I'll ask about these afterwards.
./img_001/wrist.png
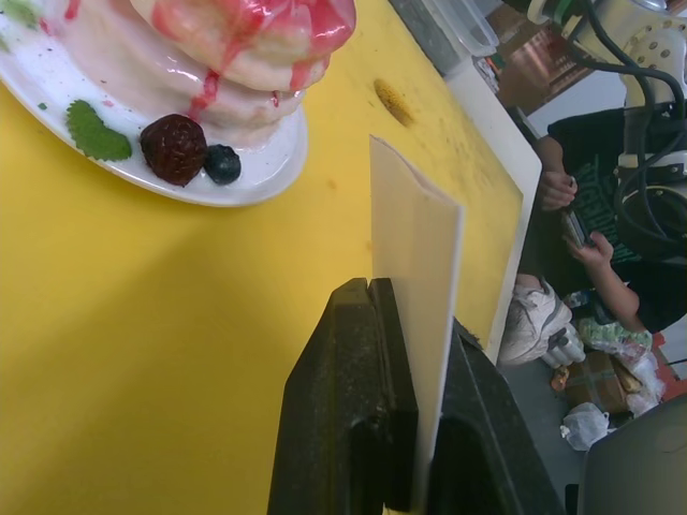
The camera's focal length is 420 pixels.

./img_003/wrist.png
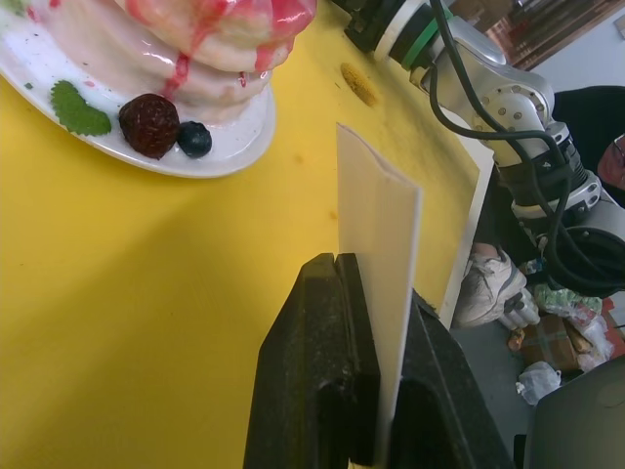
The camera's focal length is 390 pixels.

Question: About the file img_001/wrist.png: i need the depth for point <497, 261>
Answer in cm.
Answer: Around 32.3 cm

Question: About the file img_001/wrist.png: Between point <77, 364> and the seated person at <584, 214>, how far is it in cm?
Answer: Around 110.1 cm

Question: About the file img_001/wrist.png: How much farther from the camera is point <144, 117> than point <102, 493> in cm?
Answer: Around 2.4 cm

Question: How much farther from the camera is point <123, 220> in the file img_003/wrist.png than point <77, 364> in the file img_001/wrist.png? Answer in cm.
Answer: 2.4 cm

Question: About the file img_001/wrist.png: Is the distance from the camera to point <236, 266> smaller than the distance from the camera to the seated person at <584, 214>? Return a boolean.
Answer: True

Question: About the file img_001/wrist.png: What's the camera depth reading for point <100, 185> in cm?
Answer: Around 12.5 cm

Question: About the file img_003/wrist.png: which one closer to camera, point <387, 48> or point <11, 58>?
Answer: Point <11, 58>

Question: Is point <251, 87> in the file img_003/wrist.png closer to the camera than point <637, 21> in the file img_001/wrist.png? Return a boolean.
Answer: True

